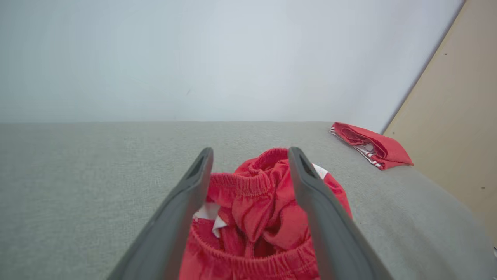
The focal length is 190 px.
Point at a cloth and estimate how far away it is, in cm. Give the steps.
Location: (383, 152)
Endpoints: (339, 122), (402, 164)
Apparent size = √((402 − 339)² + (164 − 122)²) = 76 px
Physical size ≈ 17.0 cm
Depth = focal length × physical size ÷ apparent size = 190 × 17.0 ÷ 76 = 42.5 cm
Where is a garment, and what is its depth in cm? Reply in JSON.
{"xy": [251, 243], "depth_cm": 14.5}
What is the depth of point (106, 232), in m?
0.155
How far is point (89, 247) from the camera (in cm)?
14.3
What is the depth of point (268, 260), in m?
0.125
